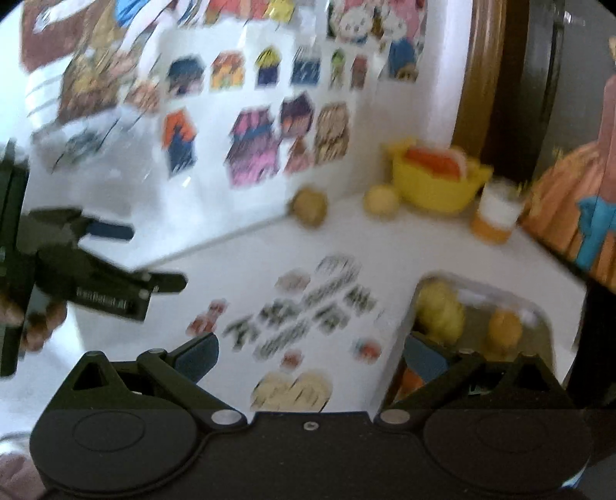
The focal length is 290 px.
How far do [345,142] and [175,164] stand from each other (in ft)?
0.928

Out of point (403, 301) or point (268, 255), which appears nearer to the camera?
point (403, 301)

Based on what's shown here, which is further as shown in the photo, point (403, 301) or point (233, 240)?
point (233, 240)

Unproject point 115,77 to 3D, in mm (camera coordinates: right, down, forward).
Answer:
(-206, -198, 199)

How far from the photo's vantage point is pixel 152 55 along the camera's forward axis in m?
0.209

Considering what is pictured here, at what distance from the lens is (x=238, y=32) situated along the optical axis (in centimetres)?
24.4

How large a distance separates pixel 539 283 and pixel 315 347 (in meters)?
0.403

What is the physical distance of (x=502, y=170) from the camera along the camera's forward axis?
2.185 ft

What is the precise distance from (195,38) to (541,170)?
839 millimetres

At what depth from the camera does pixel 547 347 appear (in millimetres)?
259

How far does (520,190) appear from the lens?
0.357m

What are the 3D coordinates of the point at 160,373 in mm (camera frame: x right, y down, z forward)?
(-42, 30, 68)

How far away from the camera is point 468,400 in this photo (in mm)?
54

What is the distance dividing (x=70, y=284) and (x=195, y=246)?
267 mm

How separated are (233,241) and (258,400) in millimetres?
246

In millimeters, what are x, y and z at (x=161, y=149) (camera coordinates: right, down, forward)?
(-177, -137, 286)

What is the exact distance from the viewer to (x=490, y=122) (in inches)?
18.73

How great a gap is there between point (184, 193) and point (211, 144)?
0.232ft

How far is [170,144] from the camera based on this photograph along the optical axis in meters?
0.290

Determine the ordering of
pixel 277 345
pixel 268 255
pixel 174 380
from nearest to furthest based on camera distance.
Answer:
1. pixel 174 380
2. pixel 277 345
3. pixel 268 255

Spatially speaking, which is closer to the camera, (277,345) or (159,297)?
(277,345)

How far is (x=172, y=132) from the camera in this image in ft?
0.926

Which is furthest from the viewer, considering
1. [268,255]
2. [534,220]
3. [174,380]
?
[534,220]
